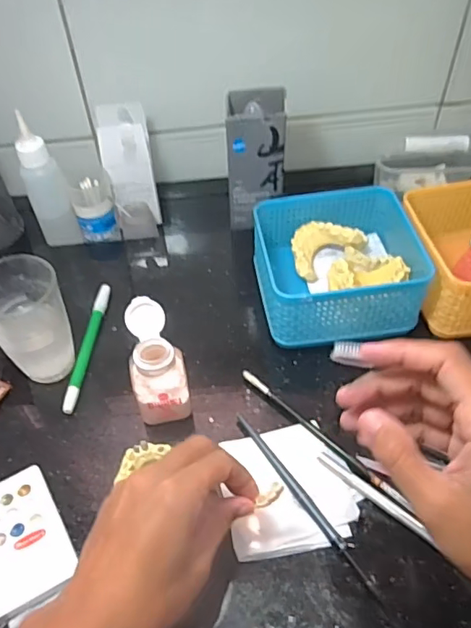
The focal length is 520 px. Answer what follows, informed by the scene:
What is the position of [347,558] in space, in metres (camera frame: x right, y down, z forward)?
(0.074, 0.161, 0.330)

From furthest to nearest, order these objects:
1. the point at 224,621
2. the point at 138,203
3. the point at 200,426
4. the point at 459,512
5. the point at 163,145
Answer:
the point at 163,145
the point at 138,203
the point at 200,426
the point at 224,621
the point at 459,512

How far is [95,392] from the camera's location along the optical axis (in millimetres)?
440

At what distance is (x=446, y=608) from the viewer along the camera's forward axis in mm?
311

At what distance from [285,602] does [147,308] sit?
229 mm

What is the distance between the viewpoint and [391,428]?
270 millimetres

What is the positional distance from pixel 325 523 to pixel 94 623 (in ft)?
0.556

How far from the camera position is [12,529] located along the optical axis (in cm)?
34.3

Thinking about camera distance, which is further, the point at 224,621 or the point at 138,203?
the point at 138,203

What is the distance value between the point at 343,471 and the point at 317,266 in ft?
0.708

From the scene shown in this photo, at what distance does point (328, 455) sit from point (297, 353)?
0.344 ft

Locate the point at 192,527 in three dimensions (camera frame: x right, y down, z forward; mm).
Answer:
(-23, 115, 269)

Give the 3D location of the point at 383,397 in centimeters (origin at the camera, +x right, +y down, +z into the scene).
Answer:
(8.2, 4.7, 29.3)

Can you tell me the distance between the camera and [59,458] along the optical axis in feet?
1.300

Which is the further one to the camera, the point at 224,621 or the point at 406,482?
the point at 224,621

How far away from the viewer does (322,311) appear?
0.434 m

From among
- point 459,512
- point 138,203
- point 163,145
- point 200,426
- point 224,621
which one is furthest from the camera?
point 163,145

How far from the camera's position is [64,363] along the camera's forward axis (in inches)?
17.30

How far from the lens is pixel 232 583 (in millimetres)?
322

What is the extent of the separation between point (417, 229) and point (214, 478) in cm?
29.5

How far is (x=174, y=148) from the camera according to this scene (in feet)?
2.231

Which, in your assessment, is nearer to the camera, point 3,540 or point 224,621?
point 224,621

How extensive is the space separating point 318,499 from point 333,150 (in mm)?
454
